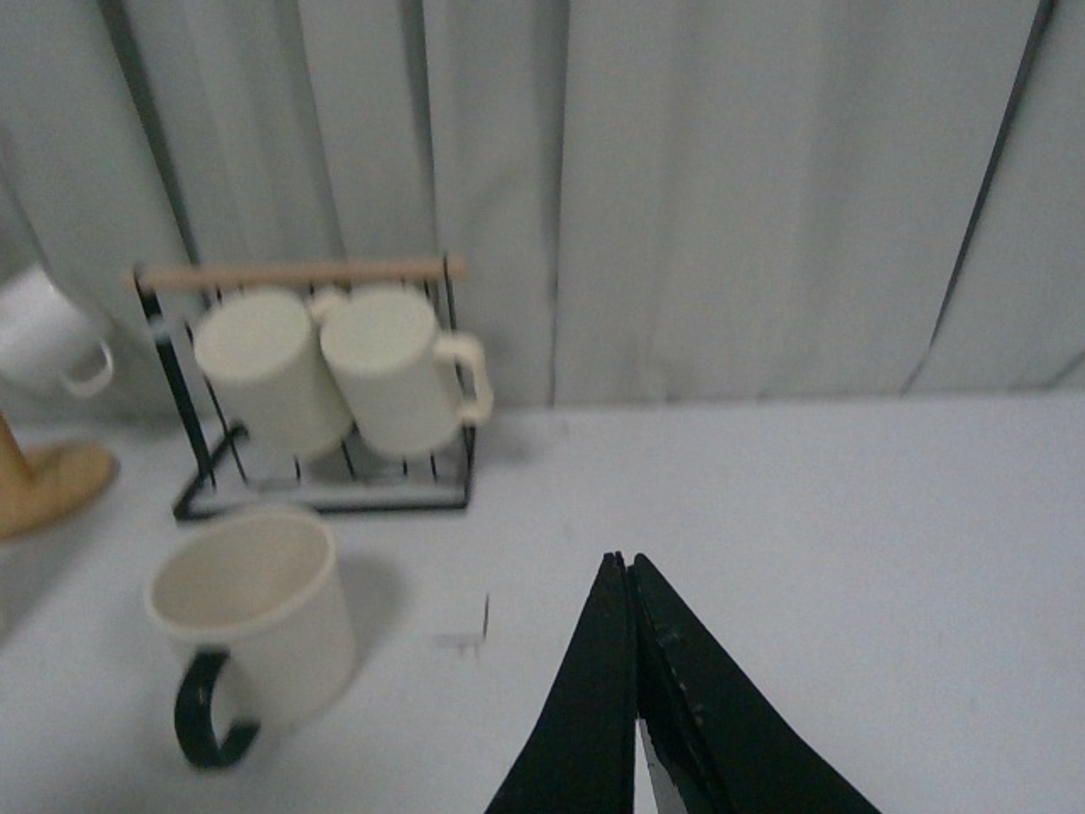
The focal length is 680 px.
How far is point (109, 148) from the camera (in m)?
0.480
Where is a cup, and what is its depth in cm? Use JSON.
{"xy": [246, 602], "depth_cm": 40.6}
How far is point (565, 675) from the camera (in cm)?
7.5
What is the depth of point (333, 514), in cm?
52.0
